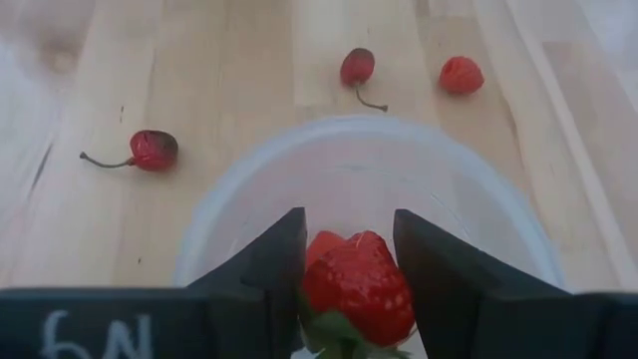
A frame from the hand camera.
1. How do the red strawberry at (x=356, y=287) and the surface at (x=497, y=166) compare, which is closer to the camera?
the red strawberry at (x=356, y=287)
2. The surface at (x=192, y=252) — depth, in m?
0.169 m
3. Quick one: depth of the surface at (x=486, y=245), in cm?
18.0 cm
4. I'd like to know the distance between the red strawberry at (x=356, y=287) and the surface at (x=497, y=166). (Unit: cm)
15.9 cm
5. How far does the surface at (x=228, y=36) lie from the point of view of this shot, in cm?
23.1 cm
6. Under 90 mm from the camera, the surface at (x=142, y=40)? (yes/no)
no
